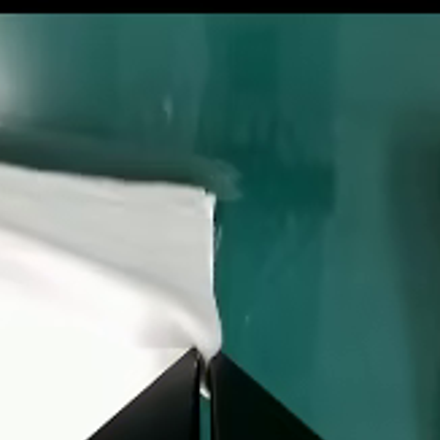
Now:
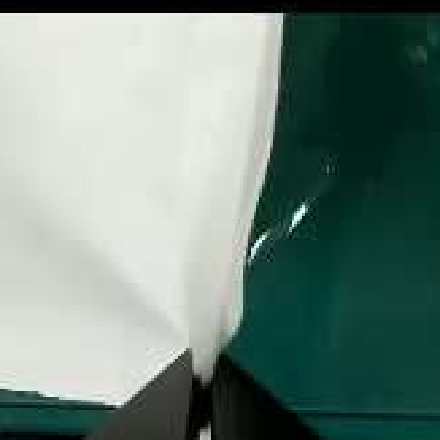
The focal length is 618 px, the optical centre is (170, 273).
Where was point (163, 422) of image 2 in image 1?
on the gripper
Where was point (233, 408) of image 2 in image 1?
on the gripper
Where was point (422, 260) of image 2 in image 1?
out of view
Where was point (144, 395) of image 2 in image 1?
on the gripper
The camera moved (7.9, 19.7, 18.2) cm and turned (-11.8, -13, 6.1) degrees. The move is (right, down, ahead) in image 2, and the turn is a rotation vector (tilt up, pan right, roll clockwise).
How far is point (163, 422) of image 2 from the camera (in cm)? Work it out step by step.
In image 1: it moves with the camera, so can't triangulate
Estimated depth ≈ 12.0 cm
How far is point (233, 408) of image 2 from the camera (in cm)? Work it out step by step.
In image 1: it moves with the camera, so can't triangulate
Estimated depth ≈ 12.6 cm
